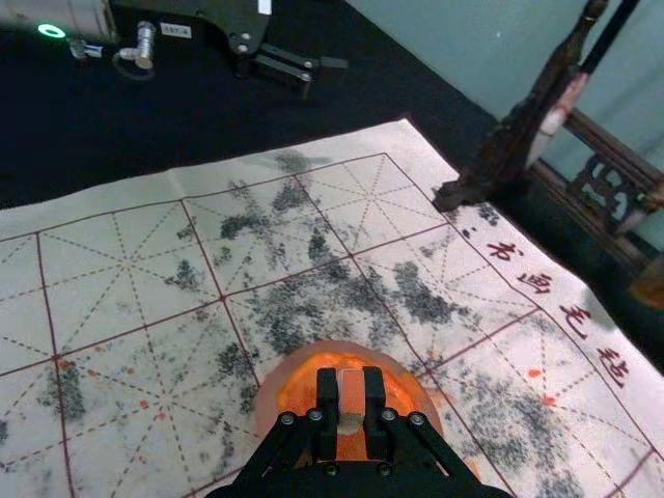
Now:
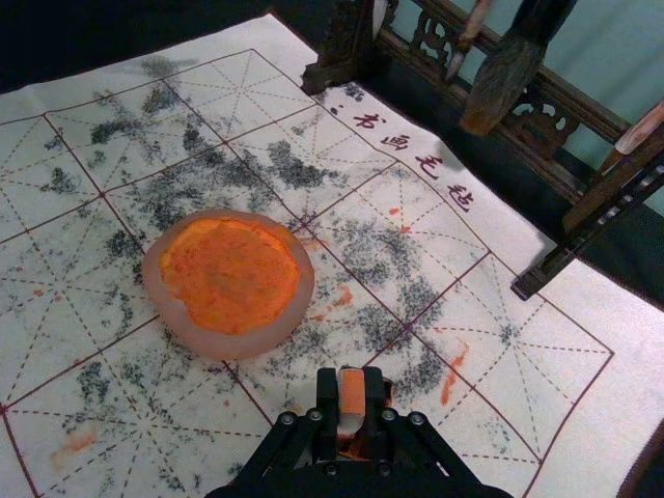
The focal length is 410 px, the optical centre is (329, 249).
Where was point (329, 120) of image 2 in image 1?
[460, 244]
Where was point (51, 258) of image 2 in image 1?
[162, 364]
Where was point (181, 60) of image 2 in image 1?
[314, 157]
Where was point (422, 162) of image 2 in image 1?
[568, 314]
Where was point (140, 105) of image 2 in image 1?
[271, 201]
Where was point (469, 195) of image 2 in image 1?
[623, 365]
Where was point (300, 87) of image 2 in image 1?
[431, 202]
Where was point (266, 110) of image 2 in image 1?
[395, 224]
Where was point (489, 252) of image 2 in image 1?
[652, 450]
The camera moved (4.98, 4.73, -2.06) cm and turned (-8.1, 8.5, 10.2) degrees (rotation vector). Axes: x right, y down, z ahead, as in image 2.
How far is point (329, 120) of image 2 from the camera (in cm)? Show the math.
Match in image 1: (460, 244)
Lens distortion: small
Without the rotation = (460, 244) rotated by (8.1, -8.5, -10.2) degrees = (389, 169)
Parallax in x = 389 − 329 = 60 px
Pixels from centre = 389 − 329 = 60 px
Depth = (focal length × move right − pixels from centre × move ahead) / parallax = (410 × 4.98 − 60 × (-2.06)) / 60 = (2041.8 − (-123.6)) / 60 = 2165.4 / 60 = 36.1 cm
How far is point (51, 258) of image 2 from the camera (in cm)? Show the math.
Match in image 1: (162, 364)
Lens distortion: small
Without the rotation = (162, 364) rotated by (8.1, -8.5, -10.2) degrees = (113, 343)
Parallax in y = 343 − 258 = 85 px
Pixels from centre = 343 − 249 = 94 px
Depth = (focal length × move down − pixels from centre × move ahead) / parallax = (410 × 4.73 − 94 × (-2.06)) / 85 = (1939.3 − (-193.64)) / 85 = 2132.94 / 85 = 25.1 cm
